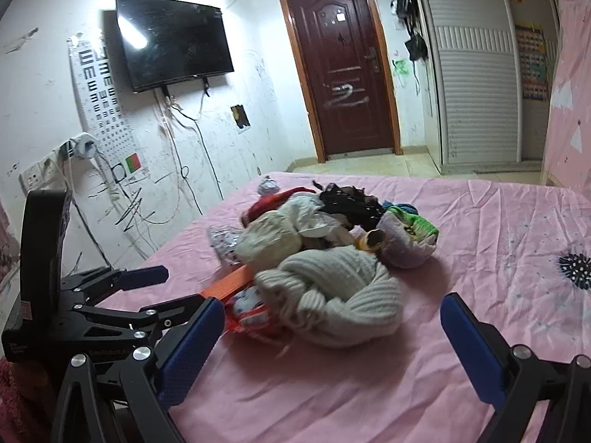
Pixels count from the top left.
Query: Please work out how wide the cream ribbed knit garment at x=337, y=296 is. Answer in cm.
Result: 7.9 centimeters.
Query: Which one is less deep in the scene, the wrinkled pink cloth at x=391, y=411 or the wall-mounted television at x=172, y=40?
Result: The wrinkled pink cloth.
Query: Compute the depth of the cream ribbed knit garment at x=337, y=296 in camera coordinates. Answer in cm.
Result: 16.7 centimeters.
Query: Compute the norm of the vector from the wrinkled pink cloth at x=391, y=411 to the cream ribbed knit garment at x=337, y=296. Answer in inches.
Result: 3.2 inches.
